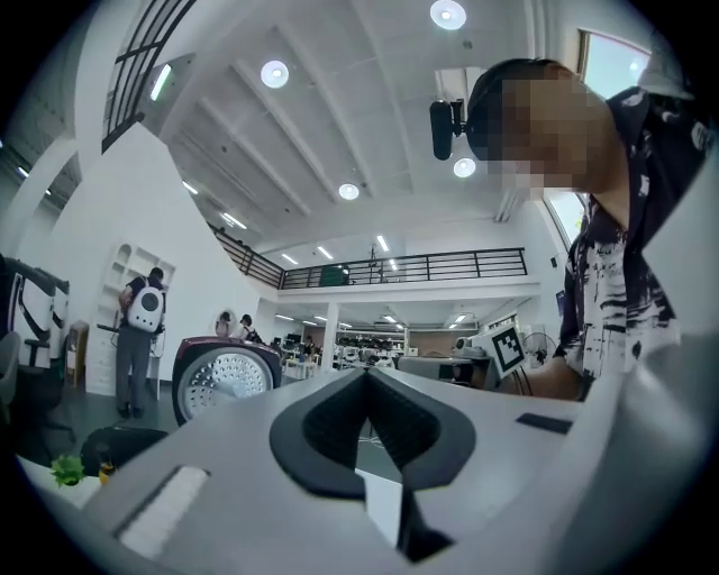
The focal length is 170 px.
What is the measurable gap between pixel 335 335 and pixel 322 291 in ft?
4.39

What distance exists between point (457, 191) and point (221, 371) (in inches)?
258.45

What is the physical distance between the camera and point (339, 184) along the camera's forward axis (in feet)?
17.80

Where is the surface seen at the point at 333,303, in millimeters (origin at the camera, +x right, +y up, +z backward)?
(-841, -533, -4819)

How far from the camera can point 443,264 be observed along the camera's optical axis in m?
4.24

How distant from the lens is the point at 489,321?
18.898 ft

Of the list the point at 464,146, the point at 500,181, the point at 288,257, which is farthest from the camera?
the point at 288,257

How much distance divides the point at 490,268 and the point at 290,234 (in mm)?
7368

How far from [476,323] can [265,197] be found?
405.06 inches

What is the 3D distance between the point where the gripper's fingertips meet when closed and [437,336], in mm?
8421

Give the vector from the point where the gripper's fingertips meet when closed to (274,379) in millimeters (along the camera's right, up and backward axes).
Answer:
(-242, -198, -281)

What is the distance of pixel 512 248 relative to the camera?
11.452ft

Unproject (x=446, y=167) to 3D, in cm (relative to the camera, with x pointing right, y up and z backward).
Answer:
(247.4, 346.2, -411.9)

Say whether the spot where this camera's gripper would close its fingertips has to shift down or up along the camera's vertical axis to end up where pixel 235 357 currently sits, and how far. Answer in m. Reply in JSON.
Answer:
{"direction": "down", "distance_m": 0.113}

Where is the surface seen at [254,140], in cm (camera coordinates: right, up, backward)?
(-325.4, 436.7, -368.0)

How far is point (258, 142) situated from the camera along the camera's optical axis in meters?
3.73

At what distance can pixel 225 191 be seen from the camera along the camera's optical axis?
5.07 m

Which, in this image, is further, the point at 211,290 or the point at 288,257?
the point at 288,257

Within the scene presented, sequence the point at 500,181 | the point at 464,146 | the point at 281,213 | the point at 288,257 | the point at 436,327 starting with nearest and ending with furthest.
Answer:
the point at 464,146 → the point at 500,181 → the point at 281,213 → the point at 436,327 → the point at 288,257

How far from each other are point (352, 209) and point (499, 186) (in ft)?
16.99

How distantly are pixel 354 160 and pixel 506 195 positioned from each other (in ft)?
14.56

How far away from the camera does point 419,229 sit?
504.1 centimetres

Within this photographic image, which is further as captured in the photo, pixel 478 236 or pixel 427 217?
pixel 427 217

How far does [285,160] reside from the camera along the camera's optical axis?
4451mm

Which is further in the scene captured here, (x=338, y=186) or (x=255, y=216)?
(x=255, y=216)

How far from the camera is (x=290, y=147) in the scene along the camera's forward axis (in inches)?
160.41

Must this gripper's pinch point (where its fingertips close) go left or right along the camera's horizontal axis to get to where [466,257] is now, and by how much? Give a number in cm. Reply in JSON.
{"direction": "right", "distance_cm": 271.7}
